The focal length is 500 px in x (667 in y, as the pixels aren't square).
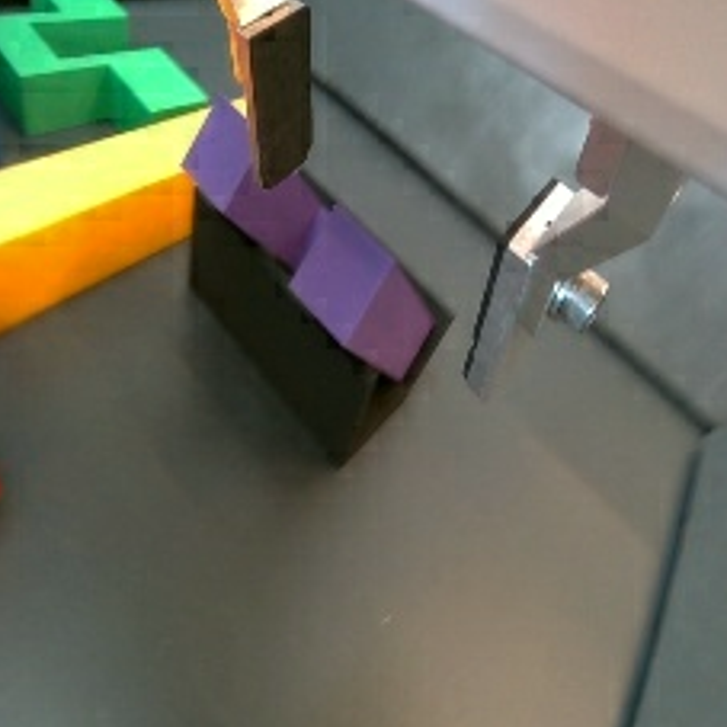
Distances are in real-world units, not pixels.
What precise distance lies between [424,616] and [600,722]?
81 mm

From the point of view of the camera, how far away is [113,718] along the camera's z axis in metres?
0.16

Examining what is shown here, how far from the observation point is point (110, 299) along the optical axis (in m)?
0.26

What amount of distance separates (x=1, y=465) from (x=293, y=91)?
16.0cm

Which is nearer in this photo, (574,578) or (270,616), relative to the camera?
(270,616)

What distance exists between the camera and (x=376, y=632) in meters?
0.21

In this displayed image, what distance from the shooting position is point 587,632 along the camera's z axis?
239 millimetres

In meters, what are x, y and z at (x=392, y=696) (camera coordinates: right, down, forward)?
(0.011, 0.096, 0.195)

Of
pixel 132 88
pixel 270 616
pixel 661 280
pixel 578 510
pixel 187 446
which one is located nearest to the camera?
pixel 270 616

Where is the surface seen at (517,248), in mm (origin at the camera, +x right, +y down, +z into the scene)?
(31, -17, 102)

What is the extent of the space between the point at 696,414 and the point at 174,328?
35.2cm

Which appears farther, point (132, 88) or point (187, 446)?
point (132, 88)

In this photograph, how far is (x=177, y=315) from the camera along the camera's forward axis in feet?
0.87

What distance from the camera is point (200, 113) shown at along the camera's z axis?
308mm

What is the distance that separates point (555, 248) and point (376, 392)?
177 millimetres

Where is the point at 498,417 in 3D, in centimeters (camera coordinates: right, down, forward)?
(7.9, 2.4, 30.0)

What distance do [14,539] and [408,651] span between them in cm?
15.5

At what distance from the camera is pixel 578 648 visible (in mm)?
233

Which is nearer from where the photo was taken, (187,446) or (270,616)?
(270,616)

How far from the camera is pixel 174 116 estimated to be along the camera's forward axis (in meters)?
0.32

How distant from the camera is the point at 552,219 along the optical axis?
0.10 metres

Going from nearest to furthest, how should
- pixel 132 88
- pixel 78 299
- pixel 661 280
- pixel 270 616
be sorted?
pixel 270 616
pixel 78 299
pixel 132 88
pixel 661 280
